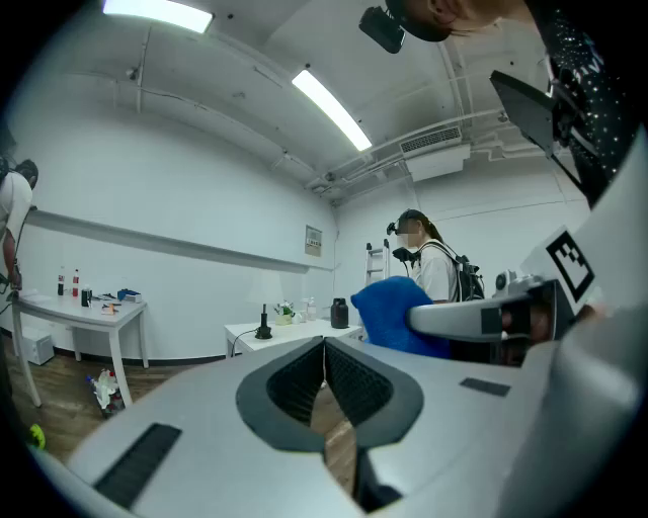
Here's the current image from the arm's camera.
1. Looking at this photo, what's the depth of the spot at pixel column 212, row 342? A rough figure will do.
158 cm
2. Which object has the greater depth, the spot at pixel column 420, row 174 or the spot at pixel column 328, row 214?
the spot at pixel column 328, row 214
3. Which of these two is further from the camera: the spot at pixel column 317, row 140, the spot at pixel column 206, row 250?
the spot at pixel column 317, row 140
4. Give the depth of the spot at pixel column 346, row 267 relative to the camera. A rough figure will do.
315 cm
